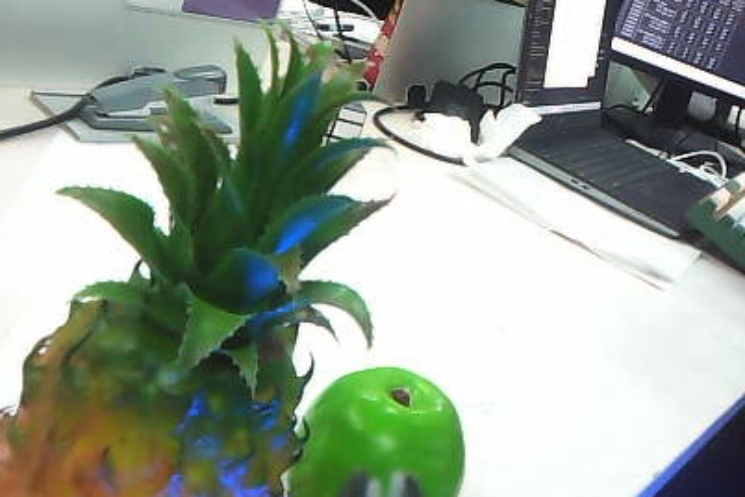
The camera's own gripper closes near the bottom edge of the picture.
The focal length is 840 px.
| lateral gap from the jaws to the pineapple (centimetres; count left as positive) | 8.6 |
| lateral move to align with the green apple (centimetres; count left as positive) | 2.8 |
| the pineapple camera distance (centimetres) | 25.0 |
